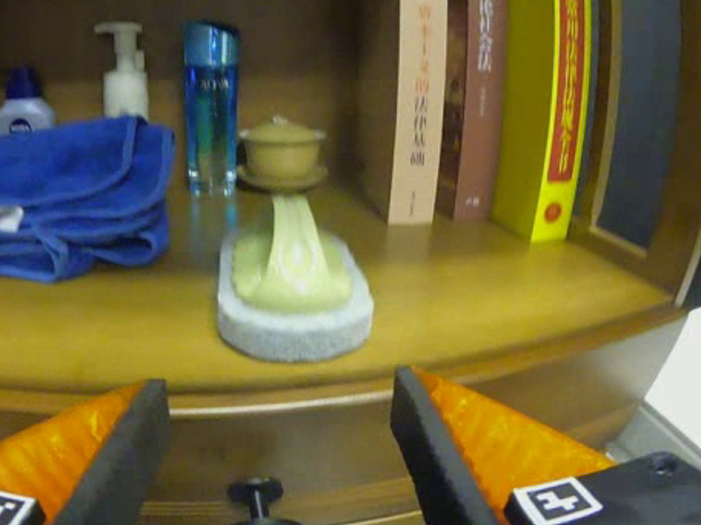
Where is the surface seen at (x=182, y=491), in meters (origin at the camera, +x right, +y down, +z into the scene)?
(-0.074, 0.132, 0.211)

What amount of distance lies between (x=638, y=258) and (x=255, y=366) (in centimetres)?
27.5

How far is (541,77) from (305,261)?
255 mm

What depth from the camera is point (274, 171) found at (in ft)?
1.527

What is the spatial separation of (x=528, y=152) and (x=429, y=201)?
0.311 ft

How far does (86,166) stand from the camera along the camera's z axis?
0.981 ft

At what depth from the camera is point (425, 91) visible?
14.66 inches

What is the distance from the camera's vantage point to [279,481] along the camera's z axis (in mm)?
220

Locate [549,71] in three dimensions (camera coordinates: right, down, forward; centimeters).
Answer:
(15.6, -15.6, 33.3)

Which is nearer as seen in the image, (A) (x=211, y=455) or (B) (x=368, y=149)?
(A) (x=211, y=455)

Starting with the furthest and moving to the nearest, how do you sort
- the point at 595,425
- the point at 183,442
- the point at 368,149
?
the point at 368,149
the point at 595,425
the point at 183,442

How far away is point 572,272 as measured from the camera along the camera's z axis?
0.336 meters

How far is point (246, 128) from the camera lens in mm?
509

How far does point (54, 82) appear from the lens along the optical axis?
422 millimetres

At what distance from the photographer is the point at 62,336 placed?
8.78 inches

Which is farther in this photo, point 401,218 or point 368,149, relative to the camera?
point 368,149

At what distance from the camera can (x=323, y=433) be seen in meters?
0.213

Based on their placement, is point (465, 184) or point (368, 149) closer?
point (465, 184)

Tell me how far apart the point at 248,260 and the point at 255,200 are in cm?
21.5

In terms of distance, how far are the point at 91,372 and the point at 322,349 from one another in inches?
4.19

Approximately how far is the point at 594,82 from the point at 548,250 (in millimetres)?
161

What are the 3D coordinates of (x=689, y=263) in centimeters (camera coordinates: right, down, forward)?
(22.3, 1.2, 27.4)

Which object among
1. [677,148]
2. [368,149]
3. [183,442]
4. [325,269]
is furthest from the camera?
[368,149]
